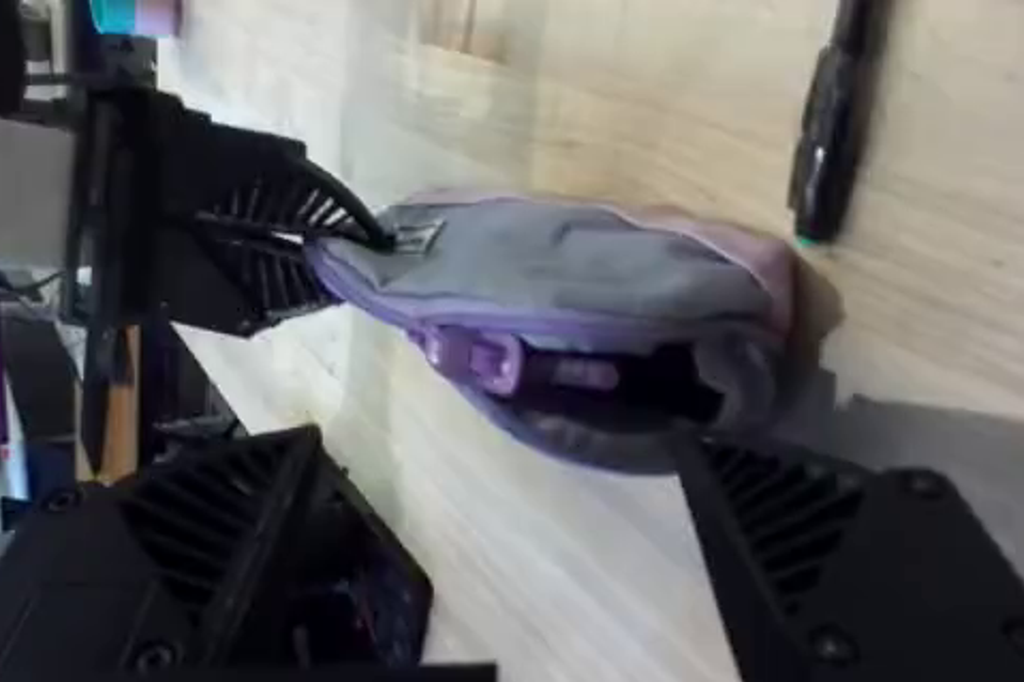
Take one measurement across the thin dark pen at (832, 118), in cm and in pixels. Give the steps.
Actual size ≈ 1.9 cm
Edges: (805, 112), (869, 126)
Apparent size = √((869 − 805)² + (126 − 112)²) = 66 px
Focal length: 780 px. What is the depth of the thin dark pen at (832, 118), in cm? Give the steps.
Depth = focal length × actual size ÷ apparent size = 780 × 1.9 ÷ 66 = 22.5 cm
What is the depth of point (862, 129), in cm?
22.8
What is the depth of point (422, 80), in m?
0.419
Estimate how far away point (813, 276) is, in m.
0.247
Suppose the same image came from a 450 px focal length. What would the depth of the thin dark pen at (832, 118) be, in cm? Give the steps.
Depth = focal length × actual size ÷ apparent size = 450 × 1.9 ÷ 66 = 13.0 cm
